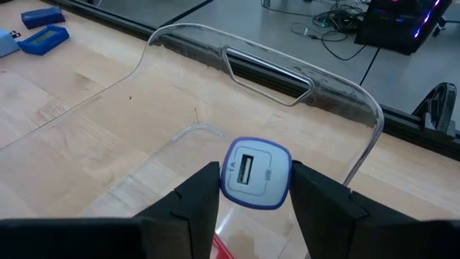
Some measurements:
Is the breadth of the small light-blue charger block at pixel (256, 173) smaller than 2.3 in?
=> yes
